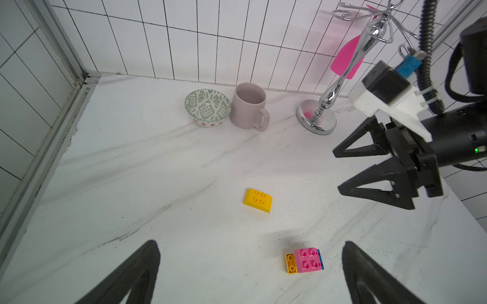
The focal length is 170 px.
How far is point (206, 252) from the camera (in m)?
0.316
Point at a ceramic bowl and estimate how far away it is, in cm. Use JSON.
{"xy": [208, 108], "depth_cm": 48.9}
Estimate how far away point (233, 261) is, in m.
0.320
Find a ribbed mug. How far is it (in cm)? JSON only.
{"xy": [248, 106], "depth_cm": 44.3}
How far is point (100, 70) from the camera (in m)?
0.511
